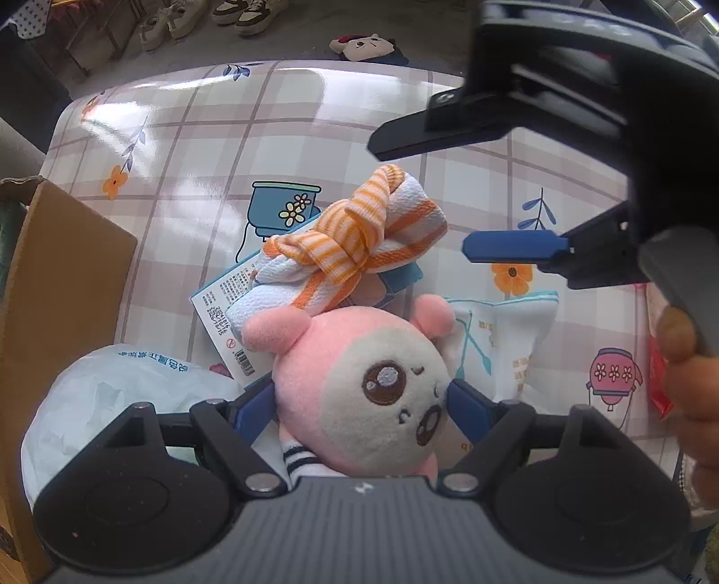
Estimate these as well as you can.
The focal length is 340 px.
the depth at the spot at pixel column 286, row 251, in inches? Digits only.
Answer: 6.5
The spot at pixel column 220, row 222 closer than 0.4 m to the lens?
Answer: yes
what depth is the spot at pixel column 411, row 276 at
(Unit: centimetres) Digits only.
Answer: 20.5
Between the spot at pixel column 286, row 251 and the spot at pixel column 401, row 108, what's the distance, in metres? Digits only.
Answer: 0.178
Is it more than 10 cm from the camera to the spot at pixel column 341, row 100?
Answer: yes
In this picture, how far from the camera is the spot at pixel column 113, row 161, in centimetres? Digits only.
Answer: 24.4
